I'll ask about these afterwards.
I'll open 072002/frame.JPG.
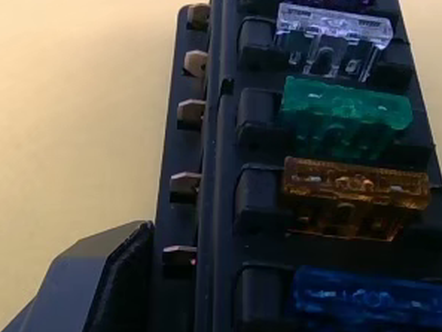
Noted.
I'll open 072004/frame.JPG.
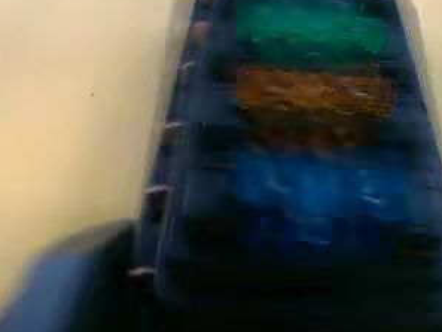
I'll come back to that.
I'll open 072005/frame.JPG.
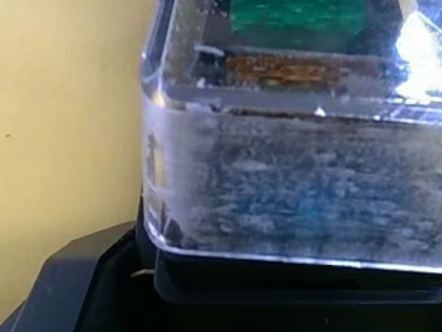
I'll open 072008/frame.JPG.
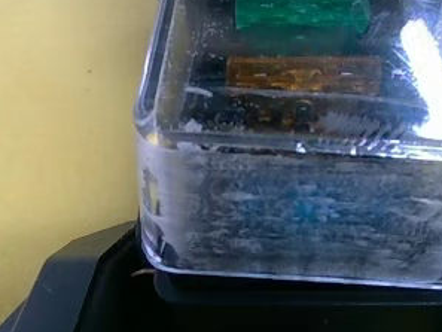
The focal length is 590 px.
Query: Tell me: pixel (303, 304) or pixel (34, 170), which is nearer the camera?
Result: pixel (303, 304)
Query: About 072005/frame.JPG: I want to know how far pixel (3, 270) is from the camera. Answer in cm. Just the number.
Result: 10.1
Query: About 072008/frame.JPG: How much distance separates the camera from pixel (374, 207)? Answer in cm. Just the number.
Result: 6.6
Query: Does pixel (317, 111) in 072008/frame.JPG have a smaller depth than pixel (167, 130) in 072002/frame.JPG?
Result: Yep.
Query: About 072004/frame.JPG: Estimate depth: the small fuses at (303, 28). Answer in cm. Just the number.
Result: 10.4
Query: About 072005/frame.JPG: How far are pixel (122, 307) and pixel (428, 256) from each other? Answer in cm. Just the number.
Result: 3.9
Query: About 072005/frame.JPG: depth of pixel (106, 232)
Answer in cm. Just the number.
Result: 8.2
